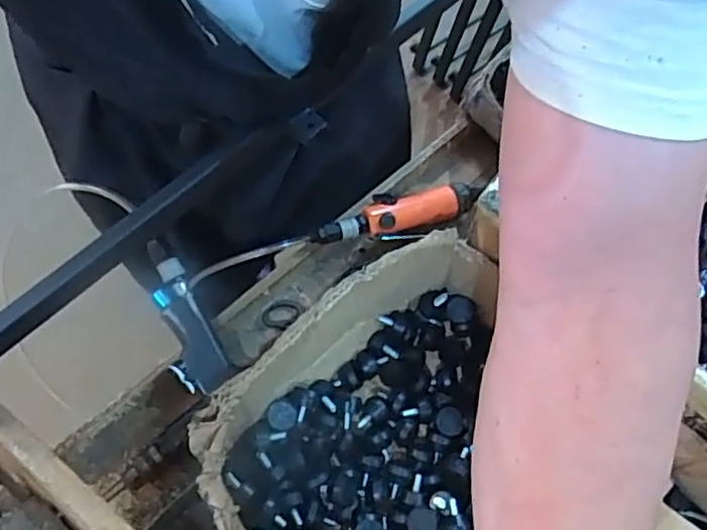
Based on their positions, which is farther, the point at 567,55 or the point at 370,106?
the point at 370,106

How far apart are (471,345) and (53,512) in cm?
41.7

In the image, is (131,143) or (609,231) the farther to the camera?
(131,143)

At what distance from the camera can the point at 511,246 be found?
31.8 cm

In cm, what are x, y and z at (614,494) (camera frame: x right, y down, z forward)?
(12.1, 10.6, 29.6)

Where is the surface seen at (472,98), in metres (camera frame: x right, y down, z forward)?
(0.148, -0.207, 0.794)

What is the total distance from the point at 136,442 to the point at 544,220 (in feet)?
1.842

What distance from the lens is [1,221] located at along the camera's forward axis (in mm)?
1617

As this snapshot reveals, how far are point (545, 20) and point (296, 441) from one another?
0.463 m

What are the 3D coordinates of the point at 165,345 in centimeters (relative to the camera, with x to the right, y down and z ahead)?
(-32.0, 13.7, 109.8)

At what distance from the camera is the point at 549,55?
0.272 meters

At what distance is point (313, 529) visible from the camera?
595 millimetres

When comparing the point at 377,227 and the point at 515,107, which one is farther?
the point at 377,227

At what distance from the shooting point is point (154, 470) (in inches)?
25.76

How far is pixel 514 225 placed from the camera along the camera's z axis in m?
0.309

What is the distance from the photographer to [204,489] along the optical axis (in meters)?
0.502

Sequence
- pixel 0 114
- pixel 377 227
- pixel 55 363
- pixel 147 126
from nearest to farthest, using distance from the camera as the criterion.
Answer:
pixel 147 126
pixel 377 227
pixel 55 363
pixel 0 114

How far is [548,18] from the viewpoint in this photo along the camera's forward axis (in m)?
0.269

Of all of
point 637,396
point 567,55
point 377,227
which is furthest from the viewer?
point 377,227

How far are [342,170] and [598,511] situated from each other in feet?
1.891

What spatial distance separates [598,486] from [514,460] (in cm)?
4.0

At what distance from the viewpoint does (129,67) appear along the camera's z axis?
0.420m

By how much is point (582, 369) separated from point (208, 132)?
397 millimetres
